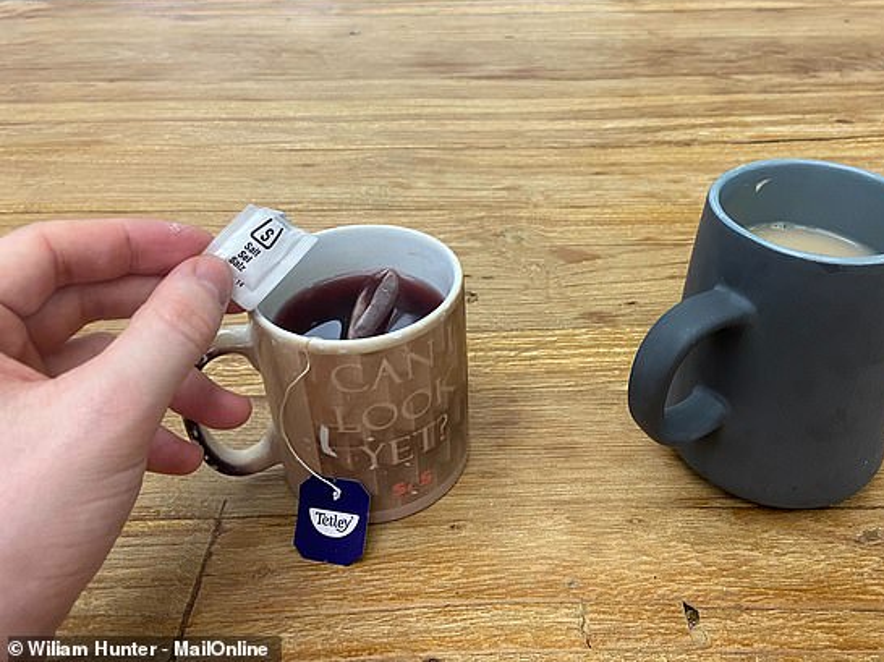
**Question:** How far back from the lens is the tea bag string, in mm? Number only.
**Answer:** 438

**Question:** What depth does the camera see the gray mug at (x=787, y=335) at, in mm? Number only.
**Answer:** 416

**Question:** From this vantage point, how far off is the blue tetley tag at (x=332, y=520), in mm? Number only.
**Answer:** 439

**Question:** Judging by depth only, is pixel (x=591, y=235) nearer to the viewer than the beige mug at (x=358, y=381)? Return a boolean.
**Answer:** False

**Question:** How far away does pixel (x=878, y=287) sit from the point where this was shot, in mm? Number only.
**Answer:** 406

**Question:** Distance of pixel (x=412, y=447) from the lens, in mm? Number only.
**Answer:** 439

